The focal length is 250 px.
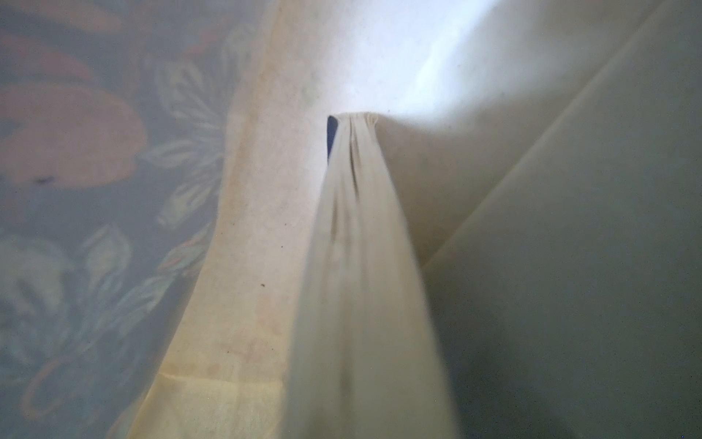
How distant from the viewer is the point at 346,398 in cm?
6.0

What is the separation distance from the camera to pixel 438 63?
86mm

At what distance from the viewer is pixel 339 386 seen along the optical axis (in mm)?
61

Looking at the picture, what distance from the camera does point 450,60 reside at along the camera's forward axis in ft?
0.275

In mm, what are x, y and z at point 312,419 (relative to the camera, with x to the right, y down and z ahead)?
(-9, 46, 60)

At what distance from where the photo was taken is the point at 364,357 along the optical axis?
6.3 centimetres

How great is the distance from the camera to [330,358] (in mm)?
63

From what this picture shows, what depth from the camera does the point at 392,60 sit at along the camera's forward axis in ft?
0.292

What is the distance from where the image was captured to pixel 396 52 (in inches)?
3.46

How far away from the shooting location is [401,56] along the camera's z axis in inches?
3.46

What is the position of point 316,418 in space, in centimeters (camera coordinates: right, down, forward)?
(-0.8, 4.6, 5.9)
